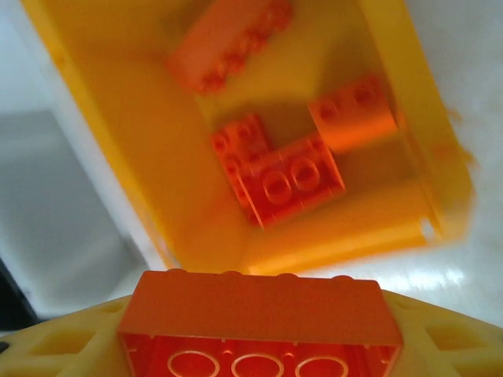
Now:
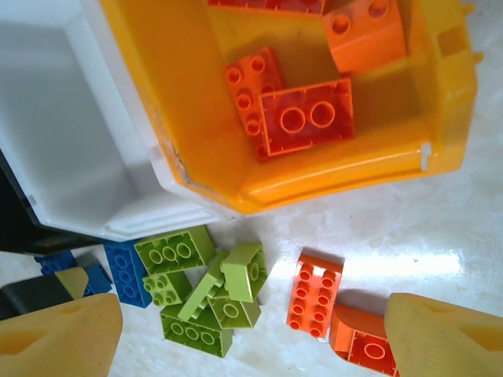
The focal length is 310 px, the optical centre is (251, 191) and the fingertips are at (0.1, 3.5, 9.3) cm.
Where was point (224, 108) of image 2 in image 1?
[213, 179]
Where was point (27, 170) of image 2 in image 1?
[22, 262]
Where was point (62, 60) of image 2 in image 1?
[51, 141]
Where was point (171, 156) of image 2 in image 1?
[167, 257]
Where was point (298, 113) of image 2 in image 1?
[282, 179]
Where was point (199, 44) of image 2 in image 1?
[182, 120]
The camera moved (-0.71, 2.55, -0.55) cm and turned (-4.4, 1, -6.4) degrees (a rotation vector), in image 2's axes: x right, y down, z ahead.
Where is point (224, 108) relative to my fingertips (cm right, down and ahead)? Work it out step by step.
In image 1: (213, 179)
Lens distortion: small
Corrected for the turn = (213, 179) rotated by (4.4, -1, 6.4) degrees = (210, 151)
Parallax in y = 151 - 108 = 43 px
Pixels from centre = 151 - 191 = -40 px
Depth = (focal length * move down - pixels from centre * move ahead) / parallax = (310 * 2.55 - (-40) * (-0.55)) / 43 = (790.5 - 22) / 43 = 768.5 / 43 = 17.9 cm
Right of the camera = (x - centre x) * depth / focal length = (224 - 251) * 17.9 / 310 = -1.6 cm
Down from the camera = (y - centre y) * depth / focal length = (108 - 191) * 17.9 / 310 = -4.8 cm
Offset = (right, down, depth) - fingertips = (-1.6, -4.8, 17.9) - (0.1, 3.5, 9.3) = (-1.7, -8.3, 8.6) cm
Is that point where the fingertips would close? no
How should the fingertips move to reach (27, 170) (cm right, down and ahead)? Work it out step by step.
In image 1: (22, 262)
Lens distortion: small
Corrected for the turn = (22, 262) rotated by (4.4, -1, 6.4) degrees = (11, 212)
Parallax in y = 212 - 170 = 42 px
Pixels from centre = 212 - 191 = 21 px
Depth = (focal length * move down - pixels from centre * move ahead) / parallax = (310 * 2.55 - 21 * (-0.55)) / 42 = (790.5 - (-11.55)) / 42 = 802.05 / 42 = 19.1 cm
Right of the camera ~ -14.0 cm
Down from the camera ~ -1.3 cm
Offset = (right, down, depth) - fingertips = (-14.0, -1.3, 19.1) - (0.1, 3.5, 9.3) = (-14.1, -4.8, 9.8) cm
Is that point where the fingertips would close? no
